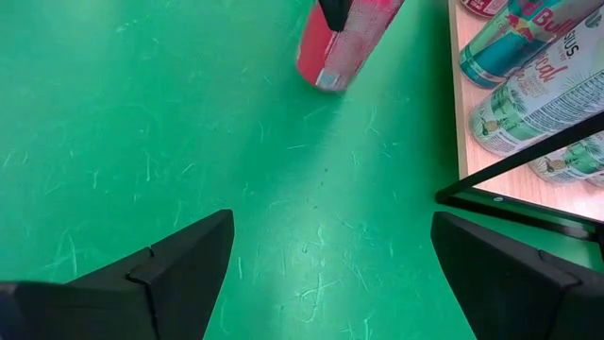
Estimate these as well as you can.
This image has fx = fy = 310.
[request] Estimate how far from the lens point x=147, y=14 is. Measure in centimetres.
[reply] 30.7
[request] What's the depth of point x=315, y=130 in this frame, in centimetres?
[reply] 30.1
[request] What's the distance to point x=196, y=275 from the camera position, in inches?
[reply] 3.1
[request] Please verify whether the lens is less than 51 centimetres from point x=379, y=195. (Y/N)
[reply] Y
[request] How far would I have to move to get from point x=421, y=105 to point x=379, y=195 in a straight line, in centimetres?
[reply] 13.0
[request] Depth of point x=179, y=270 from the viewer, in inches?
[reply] 2.8
